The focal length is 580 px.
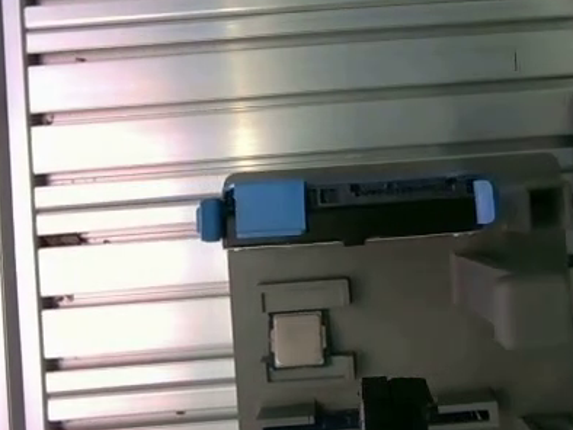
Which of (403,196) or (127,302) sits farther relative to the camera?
(127,302)

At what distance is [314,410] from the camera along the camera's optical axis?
1.186 ft

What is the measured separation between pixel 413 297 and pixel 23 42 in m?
0.305

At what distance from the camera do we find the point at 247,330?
374 millimetres

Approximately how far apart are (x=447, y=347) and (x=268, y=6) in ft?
0.826

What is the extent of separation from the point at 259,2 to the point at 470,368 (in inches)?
10.86

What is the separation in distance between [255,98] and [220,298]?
133mm

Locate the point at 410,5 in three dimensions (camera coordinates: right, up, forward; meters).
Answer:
(0.083, 0.140, 0.371)

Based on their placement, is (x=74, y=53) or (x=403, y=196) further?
(x=74, y=53)

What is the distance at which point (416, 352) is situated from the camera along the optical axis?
365 millimetres

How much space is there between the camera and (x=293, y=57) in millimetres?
379

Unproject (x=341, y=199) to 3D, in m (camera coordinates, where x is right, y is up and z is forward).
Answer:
(0.021, 0.006, 0.222)

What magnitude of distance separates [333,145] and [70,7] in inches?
7.80

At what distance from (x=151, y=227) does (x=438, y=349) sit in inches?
7.91

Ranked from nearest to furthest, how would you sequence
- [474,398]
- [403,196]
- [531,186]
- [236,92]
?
[403,196]
[531,186]
[474,398]
[236,92]

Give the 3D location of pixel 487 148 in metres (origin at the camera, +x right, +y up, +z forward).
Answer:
(0.132, 0.043, 0.367)

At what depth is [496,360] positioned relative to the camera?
0.361 m

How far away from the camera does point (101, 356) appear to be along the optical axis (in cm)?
39.4

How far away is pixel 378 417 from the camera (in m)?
0.135

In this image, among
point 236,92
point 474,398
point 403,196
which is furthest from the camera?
point 236,92

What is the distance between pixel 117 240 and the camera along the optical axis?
1.287ft

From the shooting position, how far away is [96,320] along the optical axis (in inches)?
15.48

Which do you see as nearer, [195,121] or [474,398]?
[474,398]
